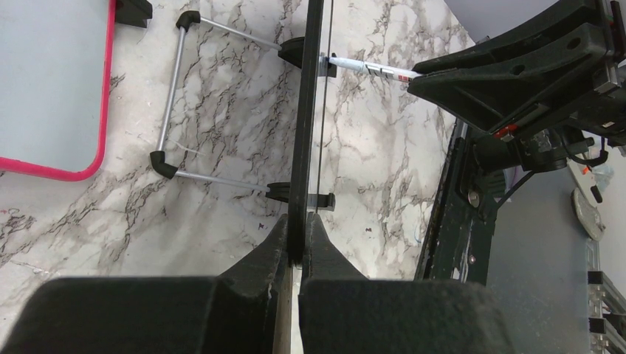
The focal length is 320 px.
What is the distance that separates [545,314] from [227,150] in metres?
0.638

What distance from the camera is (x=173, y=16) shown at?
28.7cm

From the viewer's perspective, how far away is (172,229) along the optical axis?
0.825ft

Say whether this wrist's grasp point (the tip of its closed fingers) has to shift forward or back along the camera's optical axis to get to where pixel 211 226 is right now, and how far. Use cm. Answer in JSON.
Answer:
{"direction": "forward", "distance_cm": 12.1}

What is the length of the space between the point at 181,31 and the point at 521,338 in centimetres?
64.0

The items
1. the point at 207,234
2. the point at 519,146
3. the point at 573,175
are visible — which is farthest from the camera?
the point at 573,175

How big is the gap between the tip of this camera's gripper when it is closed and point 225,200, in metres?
0.152

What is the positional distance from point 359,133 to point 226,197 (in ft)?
0.626

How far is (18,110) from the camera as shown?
0.161 metres

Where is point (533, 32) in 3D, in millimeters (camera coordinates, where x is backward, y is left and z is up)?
(-226, -155, 106)

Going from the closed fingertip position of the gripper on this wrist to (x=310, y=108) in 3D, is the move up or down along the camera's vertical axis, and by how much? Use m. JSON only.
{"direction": "up", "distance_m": 0.044}

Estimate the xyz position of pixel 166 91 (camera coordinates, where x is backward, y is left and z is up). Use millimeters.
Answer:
(-271, 128, 77)

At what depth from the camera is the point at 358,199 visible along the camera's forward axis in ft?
1.223

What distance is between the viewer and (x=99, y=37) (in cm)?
22.5

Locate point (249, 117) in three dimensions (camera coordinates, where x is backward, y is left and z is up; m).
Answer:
(-0.312, 0.065, 0.062)

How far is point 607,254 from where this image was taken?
0.845m

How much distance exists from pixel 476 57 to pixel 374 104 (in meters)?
0.184

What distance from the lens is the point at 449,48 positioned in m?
0.584

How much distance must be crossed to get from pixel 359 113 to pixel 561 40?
22.6 cm

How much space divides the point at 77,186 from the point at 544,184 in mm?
826

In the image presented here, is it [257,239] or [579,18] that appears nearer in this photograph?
[579,18]

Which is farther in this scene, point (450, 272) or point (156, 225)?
point (450, 272)

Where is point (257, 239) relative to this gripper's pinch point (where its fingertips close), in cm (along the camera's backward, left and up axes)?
(-14.4, 4.6, -3.5)

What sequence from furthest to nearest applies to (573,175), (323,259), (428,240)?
(573,175)
(428,240)
(323,259)

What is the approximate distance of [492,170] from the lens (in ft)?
1.727

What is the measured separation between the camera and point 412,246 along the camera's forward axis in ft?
1.342

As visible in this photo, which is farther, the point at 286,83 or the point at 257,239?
the point at 286,83
